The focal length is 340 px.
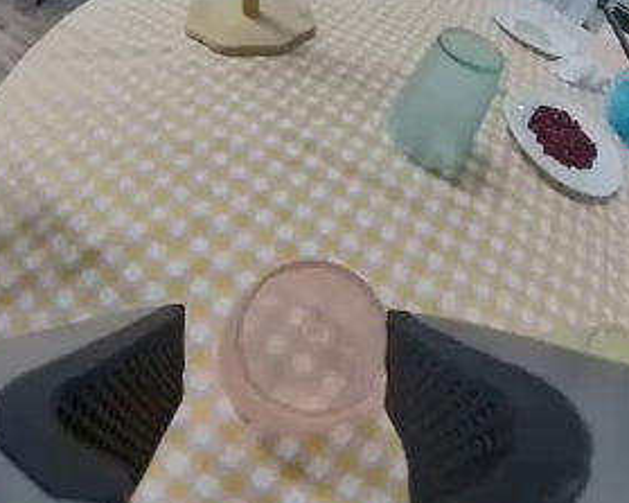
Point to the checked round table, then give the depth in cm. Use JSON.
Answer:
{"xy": [163, 170], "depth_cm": 23.6}

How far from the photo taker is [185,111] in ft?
0.856

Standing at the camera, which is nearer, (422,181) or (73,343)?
(73,343)

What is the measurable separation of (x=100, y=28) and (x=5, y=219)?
259mm

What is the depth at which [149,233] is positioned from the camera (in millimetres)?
216

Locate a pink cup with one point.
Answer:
[307,346]

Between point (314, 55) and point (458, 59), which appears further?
point (314, 55)

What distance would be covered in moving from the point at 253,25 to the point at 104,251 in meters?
0.278

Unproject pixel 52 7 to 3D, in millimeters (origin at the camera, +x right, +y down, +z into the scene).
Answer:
(-1608, -1371, 1358)

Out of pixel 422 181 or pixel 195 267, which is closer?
pixel 195 267

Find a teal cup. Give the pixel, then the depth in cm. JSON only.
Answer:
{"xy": [447, 102], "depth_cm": 22.5}

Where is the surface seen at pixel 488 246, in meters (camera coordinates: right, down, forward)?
(0.131, 0.001, 0.250)

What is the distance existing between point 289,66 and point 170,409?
1.017ft

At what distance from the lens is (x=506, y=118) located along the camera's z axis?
31.3cm

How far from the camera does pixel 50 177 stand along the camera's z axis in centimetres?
21.7

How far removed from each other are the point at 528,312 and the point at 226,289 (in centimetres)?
20.8

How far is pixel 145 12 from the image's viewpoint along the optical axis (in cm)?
31.5

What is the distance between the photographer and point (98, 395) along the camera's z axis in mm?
68

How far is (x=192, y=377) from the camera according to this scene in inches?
7.44

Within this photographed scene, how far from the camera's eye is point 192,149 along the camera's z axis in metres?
0.247
